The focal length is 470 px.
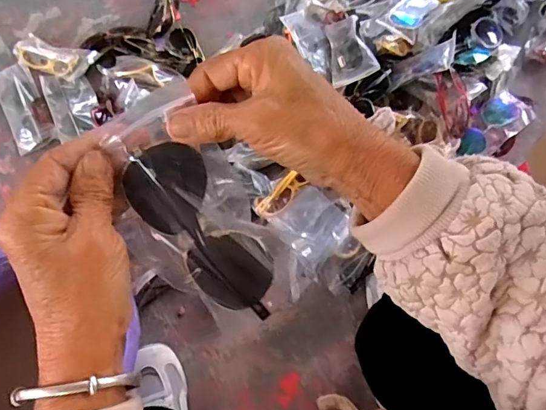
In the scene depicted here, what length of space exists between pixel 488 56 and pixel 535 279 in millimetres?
686

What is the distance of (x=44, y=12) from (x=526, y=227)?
41.99 inches

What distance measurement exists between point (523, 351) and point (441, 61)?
0.623 m

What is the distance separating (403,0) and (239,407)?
0.758m

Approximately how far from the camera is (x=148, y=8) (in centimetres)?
100.9

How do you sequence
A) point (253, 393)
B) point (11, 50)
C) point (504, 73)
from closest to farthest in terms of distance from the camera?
point (253, 393) < point (504, 73) < point (11, 50)

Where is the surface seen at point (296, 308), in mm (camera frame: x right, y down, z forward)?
(38, 166, 759)

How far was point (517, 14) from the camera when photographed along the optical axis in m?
0.932

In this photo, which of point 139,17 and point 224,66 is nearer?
point 224,66

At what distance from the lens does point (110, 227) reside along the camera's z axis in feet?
0.842

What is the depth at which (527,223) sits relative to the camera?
9.44 inches

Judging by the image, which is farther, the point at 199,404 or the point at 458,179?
the point at 199,404

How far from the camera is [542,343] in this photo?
252 millimetres

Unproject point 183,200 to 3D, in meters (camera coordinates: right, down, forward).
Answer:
(-0.054, -0.003, 0.286)

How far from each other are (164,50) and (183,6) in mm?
135

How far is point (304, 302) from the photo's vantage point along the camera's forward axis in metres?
0.761

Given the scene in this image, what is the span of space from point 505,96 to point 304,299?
1.736 ft

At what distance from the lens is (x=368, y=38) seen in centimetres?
83.5

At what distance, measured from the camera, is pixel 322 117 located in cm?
24.6

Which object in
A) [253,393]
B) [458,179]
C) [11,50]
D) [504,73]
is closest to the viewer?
[458,179]

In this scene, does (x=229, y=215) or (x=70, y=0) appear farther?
(x=70, y=0)

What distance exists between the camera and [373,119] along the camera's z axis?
0.769 metres

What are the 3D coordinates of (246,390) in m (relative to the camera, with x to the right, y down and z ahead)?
(-0.040, 0.278, 0.719)
